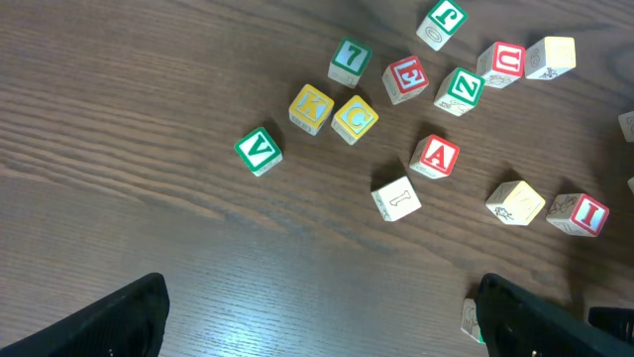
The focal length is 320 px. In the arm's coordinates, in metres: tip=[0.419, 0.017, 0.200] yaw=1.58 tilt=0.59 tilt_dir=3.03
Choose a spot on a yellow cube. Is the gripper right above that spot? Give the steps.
Yellow cube: pixel (355, 118)
Where the gripper would land: (299, 244)
Offset right in the image ≈ 0.046 m
Offset up in the image ≈ 0.112 m
Image right, in the arm's axes = (cos(yaw), sin(yaw)) = (cos(1.58), sin(1.58)) = (-0.009, 1.000)
Image up, in the arm's axes = (-sin(yaw), cos(yaw)) = (-1.000, -0.009)
Move = offset right × image right + offset up × image up = 0.046 × (-0.009, 1.000) + 0.112 × (-1.000, -0.009) = (-0.112, 0.045) m
Target = tip + move = (0.419, 0.017) + (-0.112, 0.045) = (0.307, 0.062) m
Distance to move = √((-0.112)² + 0.045²) = 0.121 m
Lined up (within 0.02 m)? 0.121 ≥ 0.02, so no
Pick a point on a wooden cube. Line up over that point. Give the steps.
Wooden cube: pixel (516, 203)
Where the gripper would land: (299, 244)
Offset right in the image ≈ 0.192 m
Offset up in the image ≈ 0.038 m
Image right, in the arm's axes = (cos(yaw), sin(yaw)) = (cos(1.58), sin(1.58)) = (-0.009, 1.000)
Image up, in the arm's axes = (-sin(yaw), cos(yaw)) = (-1.000, -0.009)
Move = offset right × image right + offset up × image up = 0.192 × (-0.009, 1.000) + 0.038 × (-1.000, -0.009) = (-0.040, 0.192) m
Target = tip + move = (0.419, 0.017) + (-0.040, 0.192) = (0.379, 0.209) m
Distance to move = √((-0.040)² + 0.192²) = 0.196 m
Lined up before moving (within 0.02 m)? 0.196 ≥ 0.02, so no
